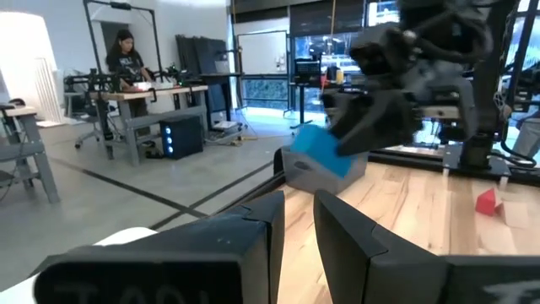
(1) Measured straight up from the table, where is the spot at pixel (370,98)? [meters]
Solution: 0.221m
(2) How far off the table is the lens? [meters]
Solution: 0.269m
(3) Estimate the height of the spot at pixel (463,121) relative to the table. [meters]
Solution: 0.212m
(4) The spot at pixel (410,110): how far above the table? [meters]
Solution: 0.217m
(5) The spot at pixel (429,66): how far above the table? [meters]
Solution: 0.254m
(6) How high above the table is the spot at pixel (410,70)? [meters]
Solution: 0.251m
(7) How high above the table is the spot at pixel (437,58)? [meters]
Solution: 0.263m
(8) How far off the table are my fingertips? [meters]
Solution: 0.213m
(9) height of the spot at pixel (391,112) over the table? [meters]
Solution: 0.213m
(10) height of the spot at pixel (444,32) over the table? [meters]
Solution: 0.289m
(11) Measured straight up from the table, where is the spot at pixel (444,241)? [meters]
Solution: 0.000m
